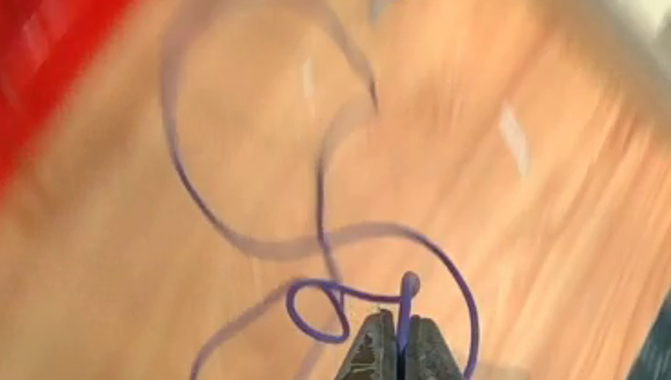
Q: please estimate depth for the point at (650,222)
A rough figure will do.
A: 16 inches.
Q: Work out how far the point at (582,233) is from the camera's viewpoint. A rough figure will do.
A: 15 inches.
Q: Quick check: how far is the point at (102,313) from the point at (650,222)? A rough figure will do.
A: 11 inches.
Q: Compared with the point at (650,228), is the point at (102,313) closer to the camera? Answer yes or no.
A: Yes.
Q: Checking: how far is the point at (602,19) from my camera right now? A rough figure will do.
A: 15 inches.
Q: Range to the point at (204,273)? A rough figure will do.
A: 14 inches.
